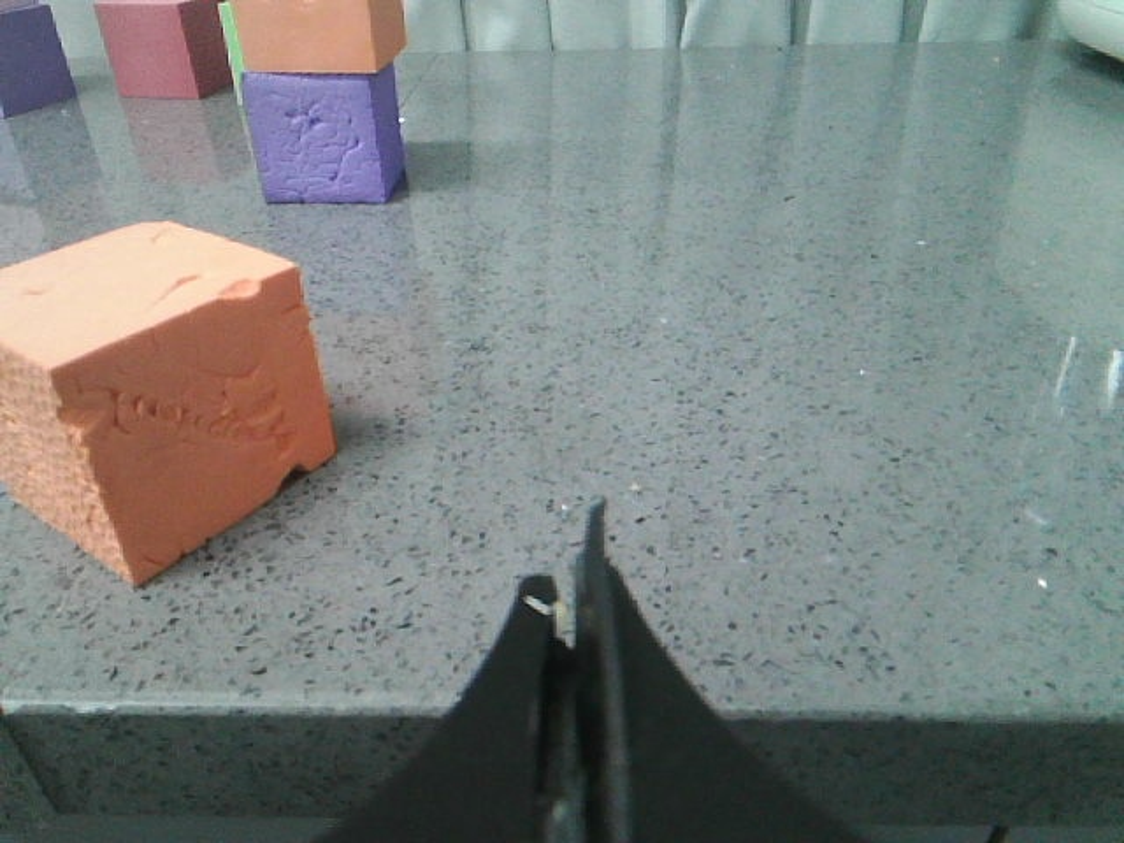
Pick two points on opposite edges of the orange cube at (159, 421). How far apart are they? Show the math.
Real size ≈ 8.9 cm
Edge pixels: (117, 229), (189, 552)
Apparent size = √((189 − 117)² + (552 − 229)²) = 331 px
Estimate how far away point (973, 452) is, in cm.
24.3
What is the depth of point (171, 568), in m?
0.211
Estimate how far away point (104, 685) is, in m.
0.182
